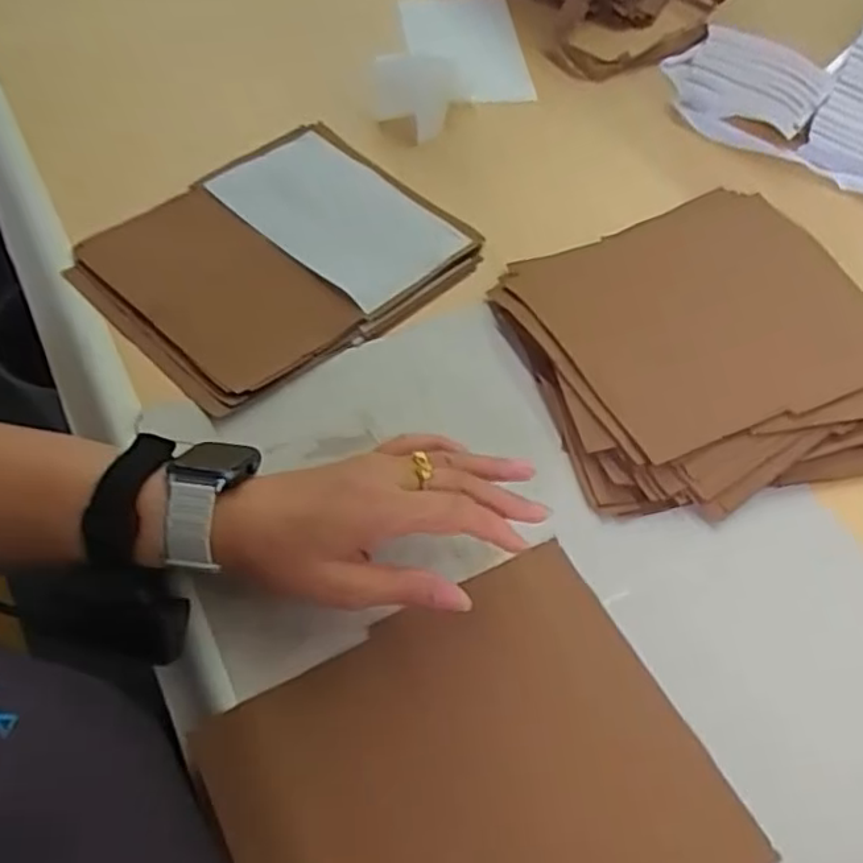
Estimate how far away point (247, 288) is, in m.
0.564
